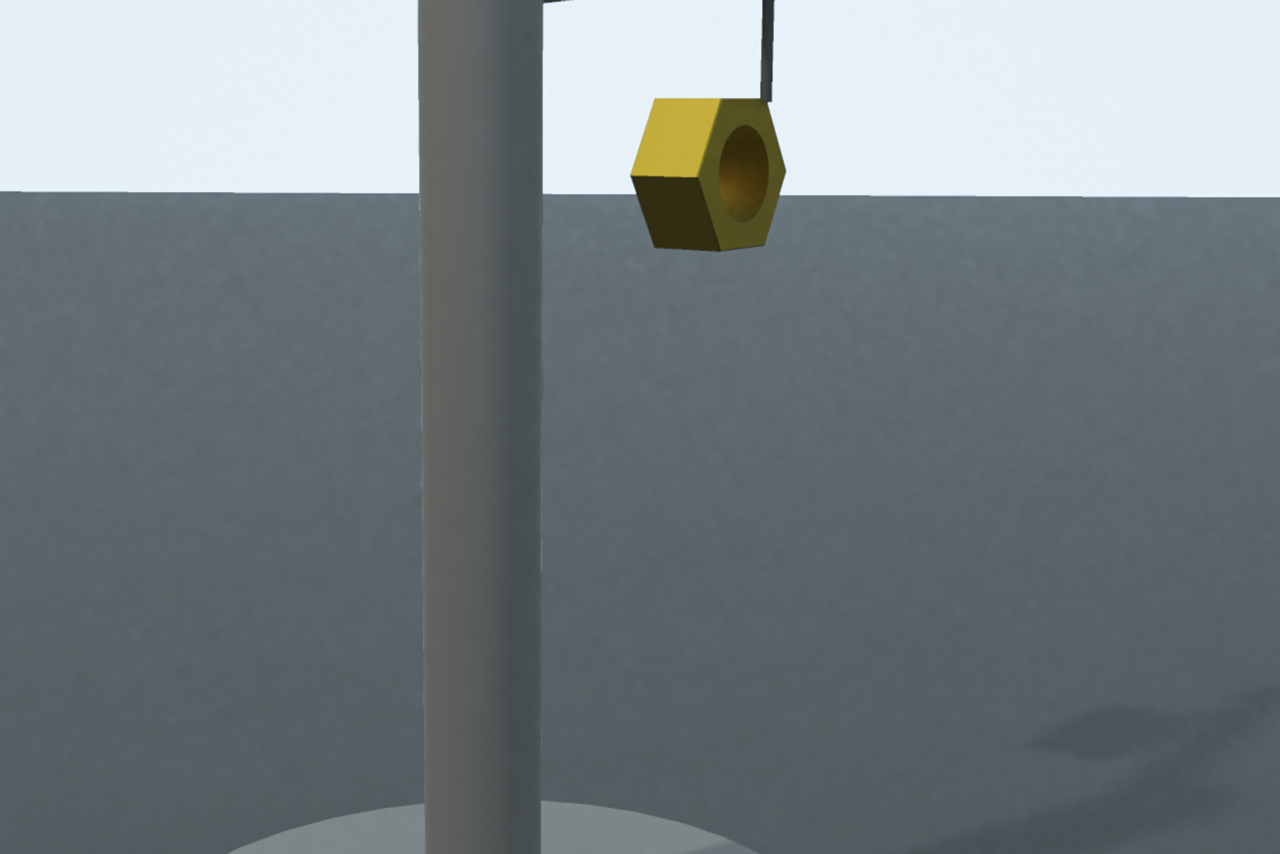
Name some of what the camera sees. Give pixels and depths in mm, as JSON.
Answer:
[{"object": "nut", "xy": [691, 173], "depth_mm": 356}]

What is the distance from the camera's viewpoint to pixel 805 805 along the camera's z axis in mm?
426

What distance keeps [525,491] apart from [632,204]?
12.011 ft

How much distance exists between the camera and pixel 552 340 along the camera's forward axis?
1.36 m

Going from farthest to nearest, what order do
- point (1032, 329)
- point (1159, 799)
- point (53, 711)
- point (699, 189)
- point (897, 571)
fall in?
point (1032, 329), point (897, 571), point (53, 711), point (1159, 799), point (699, 189)

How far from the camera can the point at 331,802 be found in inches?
16.70

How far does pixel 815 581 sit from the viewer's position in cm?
63.9

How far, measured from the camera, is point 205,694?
50.4cm

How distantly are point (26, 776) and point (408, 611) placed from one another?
0.17 metres

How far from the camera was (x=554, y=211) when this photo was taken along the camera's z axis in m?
3.54

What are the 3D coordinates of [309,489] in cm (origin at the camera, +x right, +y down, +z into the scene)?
(-15.1, 2.9, 79.1)

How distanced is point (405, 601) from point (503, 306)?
1.071ft

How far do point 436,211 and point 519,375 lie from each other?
1.23 inches

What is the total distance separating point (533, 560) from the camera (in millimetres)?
307

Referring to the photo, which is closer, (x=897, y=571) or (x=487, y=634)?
(x=487, y=634)

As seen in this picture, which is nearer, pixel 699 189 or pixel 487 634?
pixel 487 634

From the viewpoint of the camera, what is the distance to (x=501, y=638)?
30.5cm

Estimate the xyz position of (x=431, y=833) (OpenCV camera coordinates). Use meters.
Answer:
(-0.038, 0.074, 0.315)
